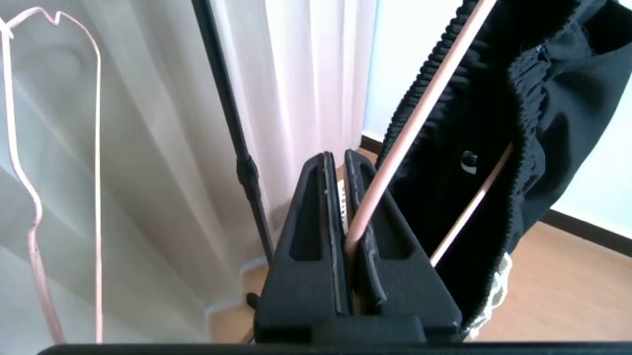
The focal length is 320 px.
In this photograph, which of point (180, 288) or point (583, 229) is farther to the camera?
point (583, 229)

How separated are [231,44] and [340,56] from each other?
0.562 metres

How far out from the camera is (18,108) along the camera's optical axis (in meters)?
0.483

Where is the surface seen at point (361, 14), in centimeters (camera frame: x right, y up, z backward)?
(18.2, 64.2, -122.9)

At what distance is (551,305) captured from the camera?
1.194 m

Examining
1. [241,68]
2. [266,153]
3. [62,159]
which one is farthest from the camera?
[266,153]

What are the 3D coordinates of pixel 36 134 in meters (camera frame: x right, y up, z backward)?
(-0.452, 0.076, -0.516)

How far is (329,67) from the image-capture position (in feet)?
3.905

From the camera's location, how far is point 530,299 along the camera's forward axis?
3.990 ft

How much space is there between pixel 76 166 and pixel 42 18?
26.4 centimetres

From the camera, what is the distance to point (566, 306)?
1187mm

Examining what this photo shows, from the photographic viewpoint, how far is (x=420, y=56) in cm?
132.4

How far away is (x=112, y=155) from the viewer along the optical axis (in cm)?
64.6

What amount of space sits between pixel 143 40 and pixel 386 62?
3.539 feet

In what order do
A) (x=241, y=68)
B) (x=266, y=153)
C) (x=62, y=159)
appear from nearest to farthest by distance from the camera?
1. (x=62, y=159)
2. (x=241, y=68)
3. (x=266, y=153)

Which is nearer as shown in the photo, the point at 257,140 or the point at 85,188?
the point at 85,188

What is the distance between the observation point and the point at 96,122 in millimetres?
584

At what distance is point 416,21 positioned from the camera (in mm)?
1249

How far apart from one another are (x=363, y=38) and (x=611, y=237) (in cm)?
129.2

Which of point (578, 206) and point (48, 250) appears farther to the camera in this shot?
point (578, 206)

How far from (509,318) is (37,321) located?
139.8cm

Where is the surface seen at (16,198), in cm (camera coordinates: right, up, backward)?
(-49.3, -2.9, -52.7)

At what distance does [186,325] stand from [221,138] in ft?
2.178
